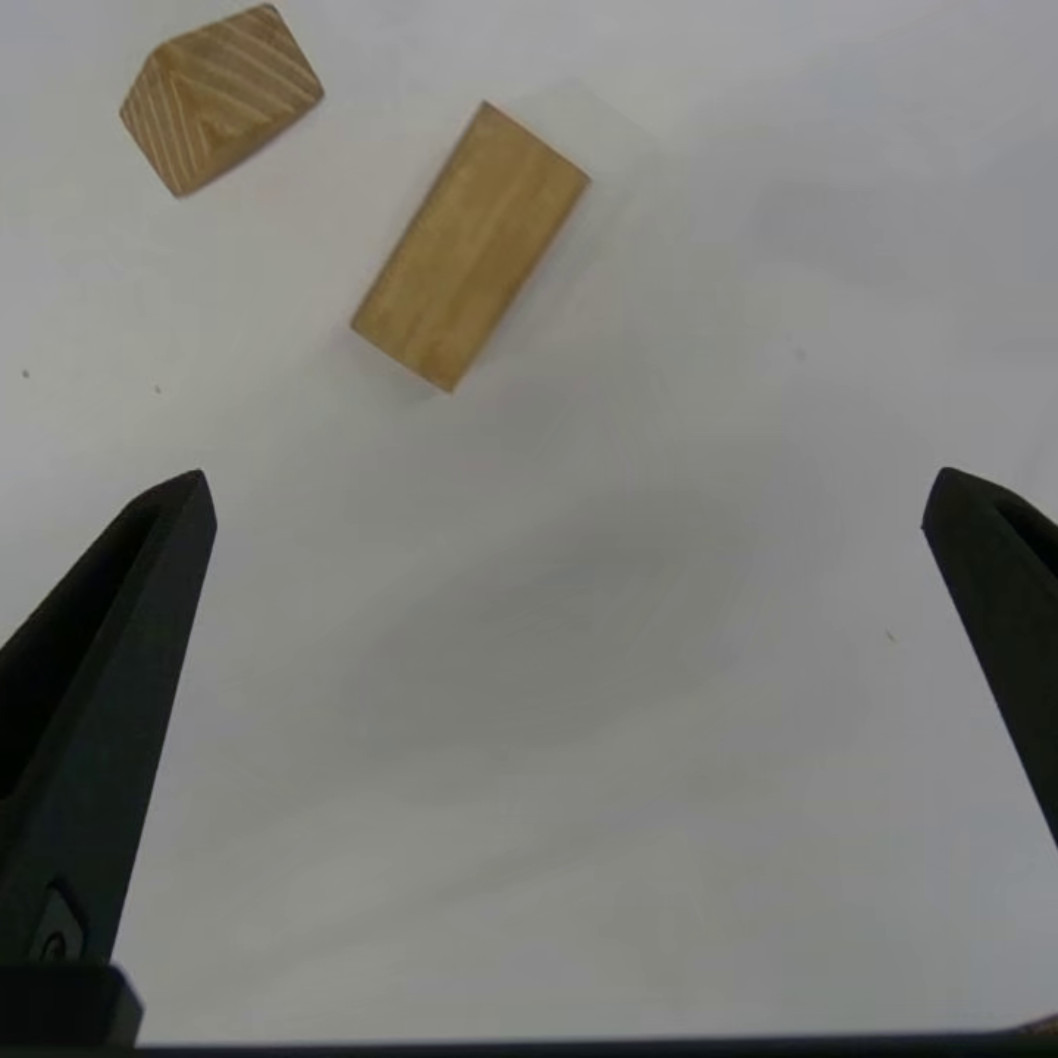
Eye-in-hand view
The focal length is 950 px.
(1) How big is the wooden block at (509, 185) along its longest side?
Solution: ~5.9 centimetres.
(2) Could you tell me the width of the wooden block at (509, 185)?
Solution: ~2.9 centimetres.
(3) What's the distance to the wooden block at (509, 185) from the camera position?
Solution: ~21.2 centimetres.
